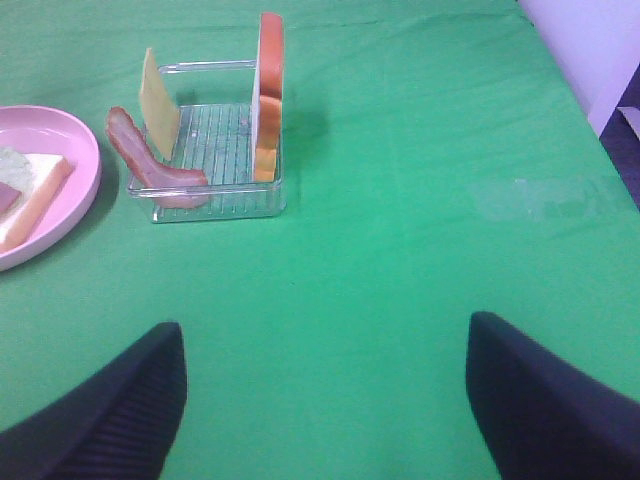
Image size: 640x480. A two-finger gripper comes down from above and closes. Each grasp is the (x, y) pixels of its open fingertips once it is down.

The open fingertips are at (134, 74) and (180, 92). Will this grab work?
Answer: Yes

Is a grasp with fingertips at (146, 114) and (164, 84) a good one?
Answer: No

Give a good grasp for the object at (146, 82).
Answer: [[137, 128], [171, 73]]

